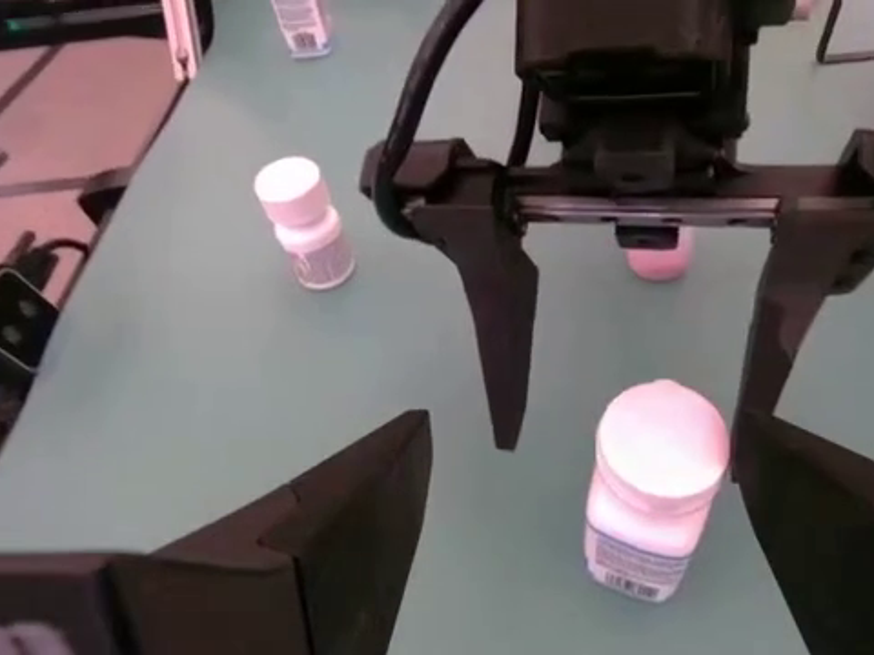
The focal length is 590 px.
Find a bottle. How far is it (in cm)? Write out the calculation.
Position in the image: (656, 490)
Edges: (594, 466), (711, 510)
Span in pixels = √((711 − 594)² + (510 − 466)²) = 125 px
Real span ≈ 3.7 cm
Depth = focal length × real span ÷ span in pixels = 590 × 3.7 ÷ 125 = 17.5 cm
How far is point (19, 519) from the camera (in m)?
0.26
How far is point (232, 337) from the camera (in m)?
0.32
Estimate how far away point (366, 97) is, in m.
0.47
